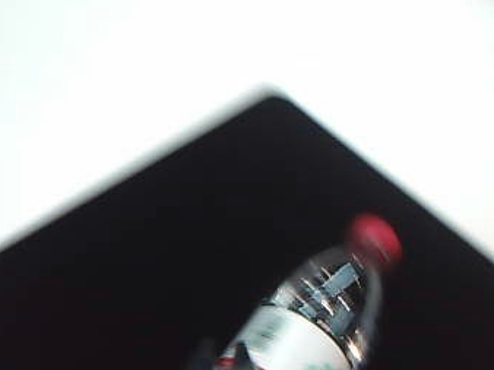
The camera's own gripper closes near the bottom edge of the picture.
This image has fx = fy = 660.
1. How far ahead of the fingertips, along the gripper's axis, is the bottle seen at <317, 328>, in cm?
Around 18.2 cm
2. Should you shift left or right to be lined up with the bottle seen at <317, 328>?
Right
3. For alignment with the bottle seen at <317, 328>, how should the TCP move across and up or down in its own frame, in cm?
Right: 2.4 cm, then down: 19.2 cm
